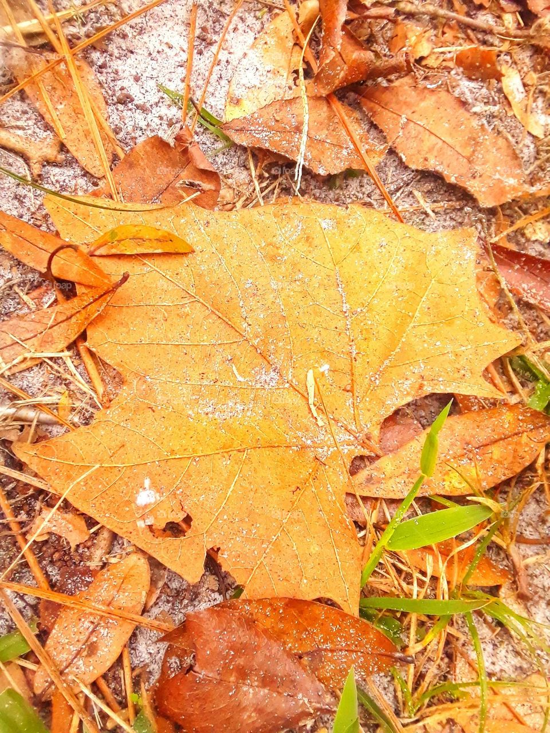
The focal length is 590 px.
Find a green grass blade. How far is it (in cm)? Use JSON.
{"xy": [425, 605], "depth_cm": 19.7}
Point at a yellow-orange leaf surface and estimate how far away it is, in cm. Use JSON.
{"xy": [255, 380], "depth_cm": 19.7}
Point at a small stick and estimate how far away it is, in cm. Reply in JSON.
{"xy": [128, 684], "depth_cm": 19.8}
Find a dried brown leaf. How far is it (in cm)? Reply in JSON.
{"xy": [446, 139], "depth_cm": 22.8}
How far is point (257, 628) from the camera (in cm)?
19.2
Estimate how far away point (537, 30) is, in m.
0.238
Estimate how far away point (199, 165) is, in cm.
22.4
